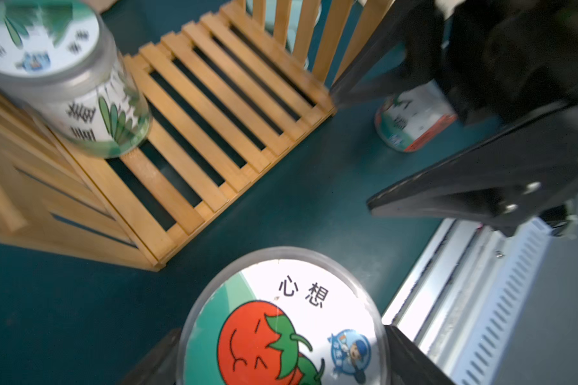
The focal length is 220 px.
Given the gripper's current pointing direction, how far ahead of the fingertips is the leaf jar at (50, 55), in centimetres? about 10.8 cm
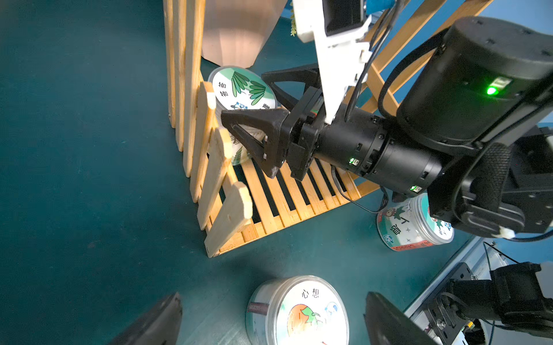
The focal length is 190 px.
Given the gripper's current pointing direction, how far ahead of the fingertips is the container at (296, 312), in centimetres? about 4.8 cm
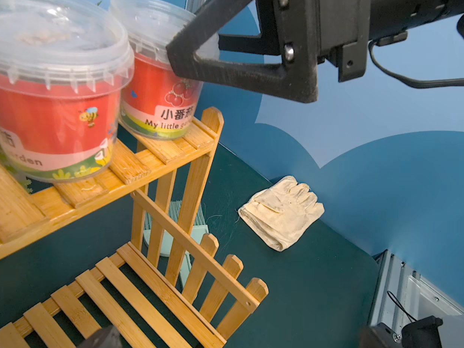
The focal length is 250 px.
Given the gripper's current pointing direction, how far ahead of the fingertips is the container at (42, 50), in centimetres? about 4.5 cm
